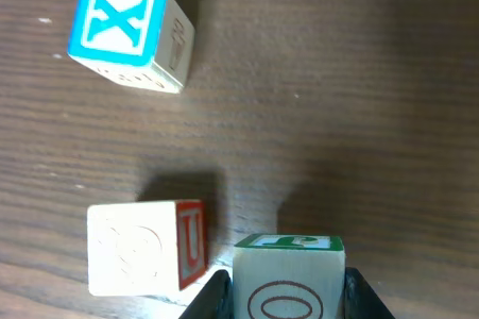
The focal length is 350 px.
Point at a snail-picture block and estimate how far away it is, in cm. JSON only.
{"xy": [288, 266], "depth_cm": 8.9}
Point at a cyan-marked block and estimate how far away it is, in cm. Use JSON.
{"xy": [132, 36], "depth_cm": 11.4}
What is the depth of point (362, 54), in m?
0.137
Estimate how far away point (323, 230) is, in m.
0.135
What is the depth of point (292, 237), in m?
0.108
